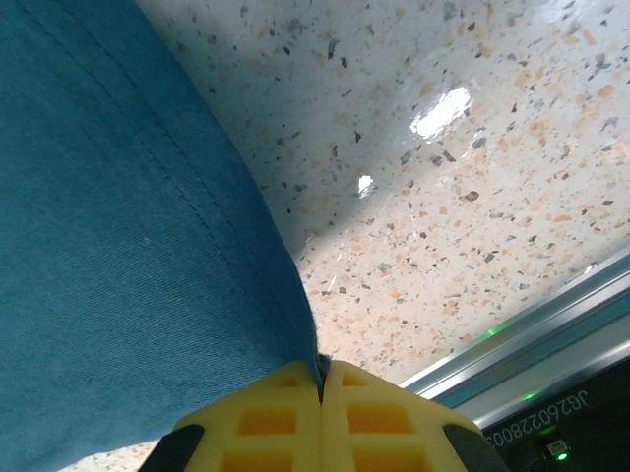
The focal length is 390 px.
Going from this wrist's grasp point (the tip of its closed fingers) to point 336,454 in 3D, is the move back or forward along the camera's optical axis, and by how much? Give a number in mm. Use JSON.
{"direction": "back", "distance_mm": 38}

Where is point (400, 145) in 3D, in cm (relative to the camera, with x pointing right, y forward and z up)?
(2.2, 10.1, 2.5)

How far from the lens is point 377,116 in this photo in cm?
9.7

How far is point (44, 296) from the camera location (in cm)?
11.5

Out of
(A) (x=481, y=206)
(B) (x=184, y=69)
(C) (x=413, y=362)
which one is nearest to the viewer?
(B) (x=184, y=69)

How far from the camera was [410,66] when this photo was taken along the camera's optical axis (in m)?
0.091

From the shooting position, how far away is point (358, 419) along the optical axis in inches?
2.74

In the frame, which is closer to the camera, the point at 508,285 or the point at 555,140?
the point at 555,140

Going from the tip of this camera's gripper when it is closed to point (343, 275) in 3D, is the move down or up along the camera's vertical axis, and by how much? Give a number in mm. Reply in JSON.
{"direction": "up", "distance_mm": 23}

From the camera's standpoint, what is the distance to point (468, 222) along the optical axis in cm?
11.4

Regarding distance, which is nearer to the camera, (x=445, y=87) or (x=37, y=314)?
(x=445, y=87)

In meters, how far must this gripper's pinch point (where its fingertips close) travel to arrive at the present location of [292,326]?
0.023

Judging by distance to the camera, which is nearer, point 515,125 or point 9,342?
point 515,125

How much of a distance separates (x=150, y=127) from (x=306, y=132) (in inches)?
1.49

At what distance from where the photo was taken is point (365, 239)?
0.381 feet

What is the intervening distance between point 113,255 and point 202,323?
1.27 inches

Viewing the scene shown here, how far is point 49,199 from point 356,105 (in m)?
0.084

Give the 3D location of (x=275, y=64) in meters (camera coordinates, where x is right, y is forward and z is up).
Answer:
(-0.010, 0.090, 0.041)

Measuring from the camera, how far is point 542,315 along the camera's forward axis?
13.5 cm

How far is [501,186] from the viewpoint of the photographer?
0.356ft

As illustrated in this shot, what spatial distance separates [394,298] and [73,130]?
103mm

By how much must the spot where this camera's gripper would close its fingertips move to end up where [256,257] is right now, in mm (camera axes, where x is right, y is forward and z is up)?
(-18, 13, 30)

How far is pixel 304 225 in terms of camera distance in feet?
0.371

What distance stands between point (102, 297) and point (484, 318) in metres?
0.125

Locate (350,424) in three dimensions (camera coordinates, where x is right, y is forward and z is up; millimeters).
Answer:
(6, 65, -31)

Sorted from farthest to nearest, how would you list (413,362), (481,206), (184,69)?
(413,362) > (481,206) > (184,69)

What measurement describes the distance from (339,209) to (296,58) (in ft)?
0.136
